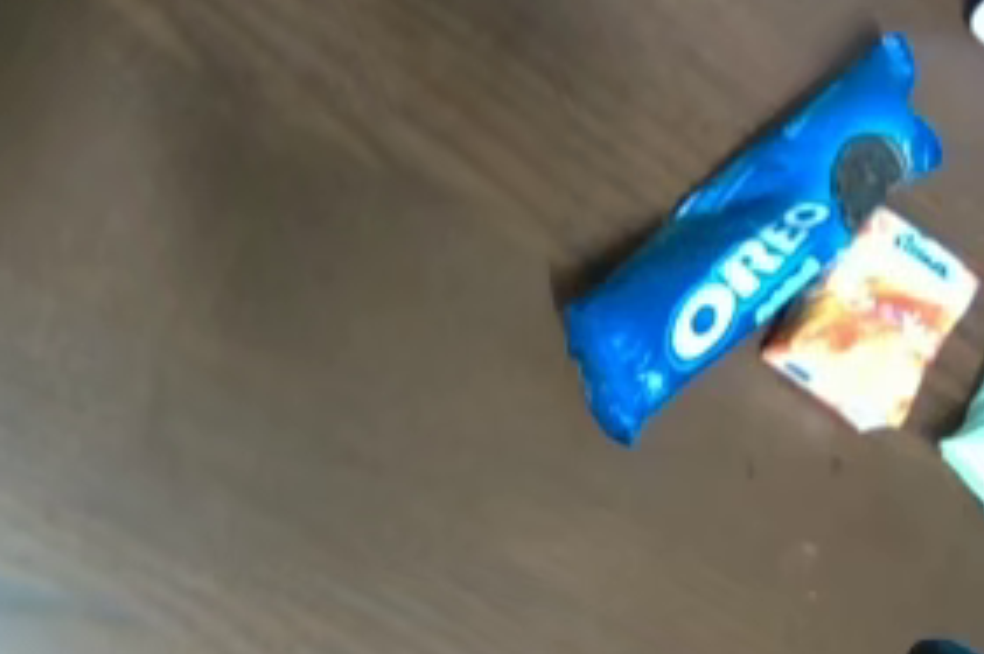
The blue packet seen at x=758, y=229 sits 412 millimeters from the camera.
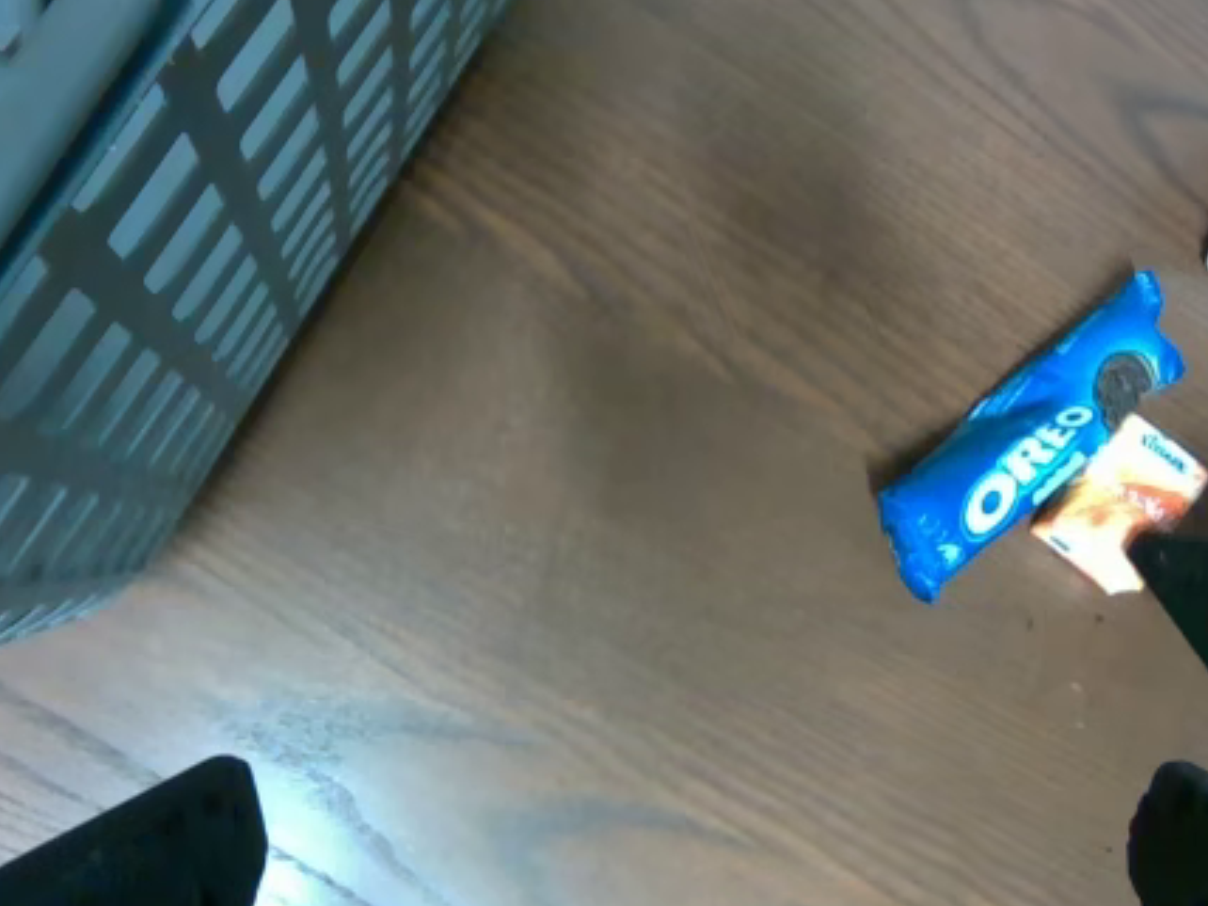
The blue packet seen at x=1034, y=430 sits 411 millimeters from the camera.
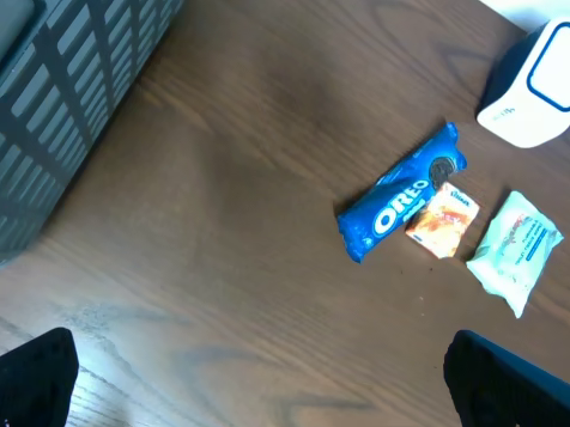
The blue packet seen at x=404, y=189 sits 411 millimeters from the camera.
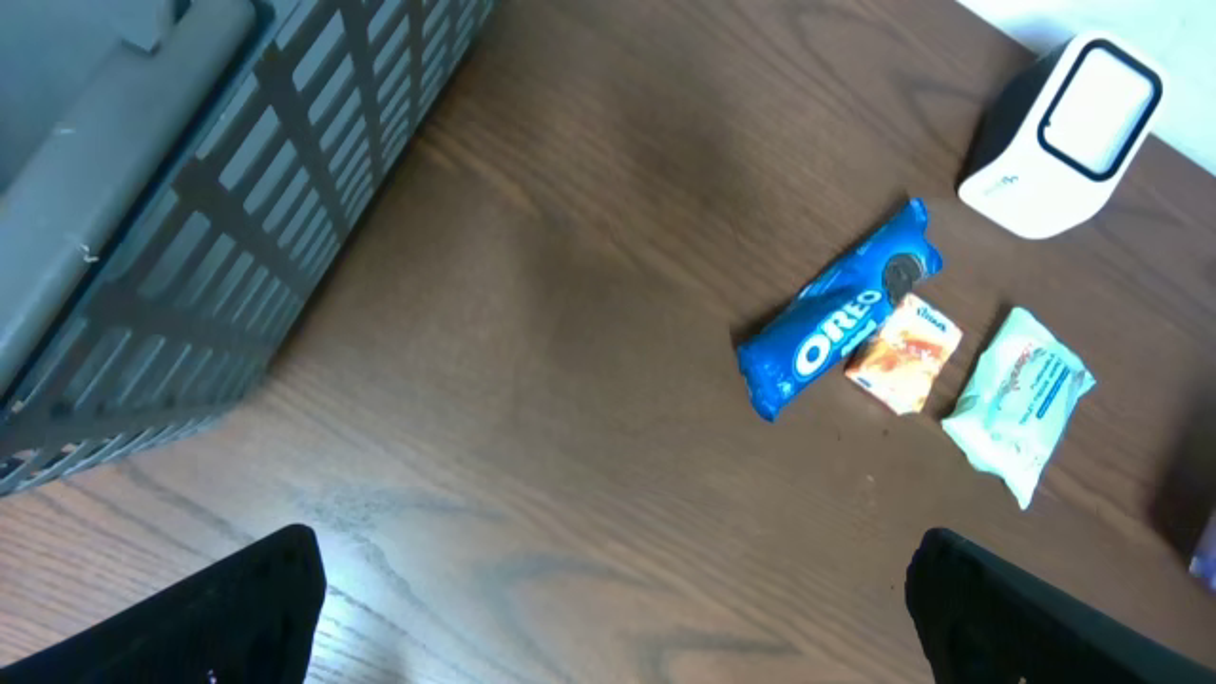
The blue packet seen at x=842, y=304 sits 413 millimeters from the camera.
